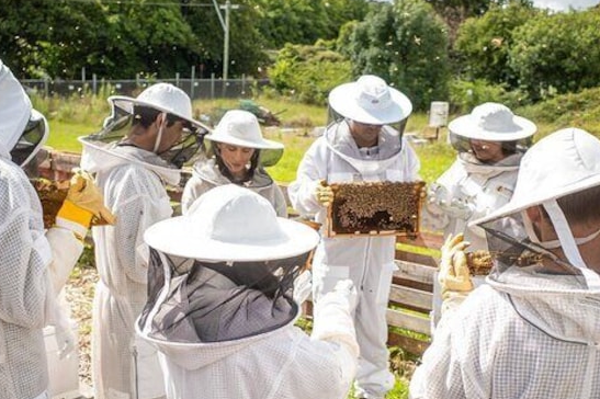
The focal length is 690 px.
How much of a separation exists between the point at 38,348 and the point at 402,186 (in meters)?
2.60

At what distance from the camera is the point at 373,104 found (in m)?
4.46

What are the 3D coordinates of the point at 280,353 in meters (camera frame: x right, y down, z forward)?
(-0.06, 0.44, 1.96)

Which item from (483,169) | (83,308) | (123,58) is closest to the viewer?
(483,169)

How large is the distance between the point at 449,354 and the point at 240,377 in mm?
605

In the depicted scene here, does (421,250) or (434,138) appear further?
(434,138)

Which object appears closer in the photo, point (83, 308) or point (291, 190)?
point (291, 190)

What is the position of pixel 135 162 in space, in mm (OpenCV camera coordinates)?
(-765, -170, 3205)

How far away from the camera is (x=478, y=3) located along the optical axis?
162ft

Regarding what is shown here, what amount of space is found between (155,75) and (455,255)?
34.3 m

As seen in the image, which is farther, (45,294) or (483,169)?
(483,169)

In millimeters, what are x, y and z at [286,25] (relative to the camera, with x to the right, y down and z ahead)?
(-1122, -14456, 58383)

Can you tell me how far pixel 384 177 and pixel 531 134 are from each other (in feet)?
3.21

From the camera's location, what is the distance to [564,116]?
20.4 meters

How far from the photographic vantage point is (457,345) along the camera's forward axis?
6.41ft

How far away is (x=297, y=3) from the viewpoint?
61.1 m

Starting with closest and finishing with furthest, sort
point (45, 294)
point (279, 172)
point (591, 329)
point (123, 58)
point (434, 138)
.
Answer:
1. point (591, 329)
2. point (45, 294)
3. point (279, 172)
4. point (434, 138)
5. point (123, 58)

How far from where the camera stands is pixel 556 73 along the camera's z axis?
25.0 meters

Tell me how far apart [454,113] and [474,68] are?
16.3 feet

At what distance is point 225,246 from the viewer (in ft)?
6.38

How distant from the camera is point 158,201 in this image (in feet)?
10.6

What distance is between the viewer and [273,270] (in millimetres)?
1968

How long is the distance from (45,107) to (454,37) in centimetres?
2024
